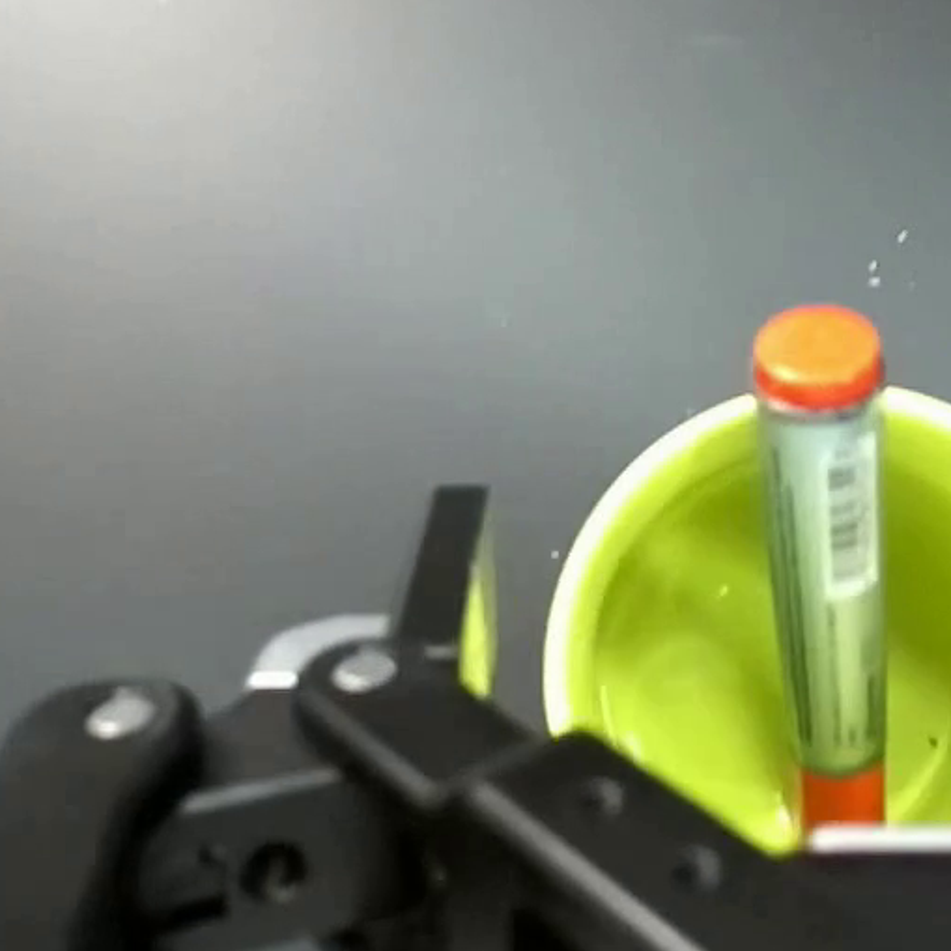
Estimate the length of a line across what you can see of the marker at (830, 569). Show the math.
True size ≈ 1.6 cm
Opposite edges: (772, 570), (883, 569)
Size in pixels = √((883 - 772)² + (570 - 569)²) = 111 px
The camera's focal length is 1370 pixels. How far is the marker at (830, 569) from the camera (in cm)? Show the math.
Depth = focal length × true size / size in pixels = 1370 × 1.6 / 111 = 19.7 cm
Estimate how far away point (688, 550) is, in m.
0.251
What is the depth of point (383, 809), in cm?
10.4
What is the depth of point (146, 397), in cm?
30.7
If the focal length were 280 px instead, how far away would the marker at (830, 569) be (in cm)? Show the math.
Depth = focal length × true size / size in pixels = 280 × 1.6 / 111 = 4.0 cm
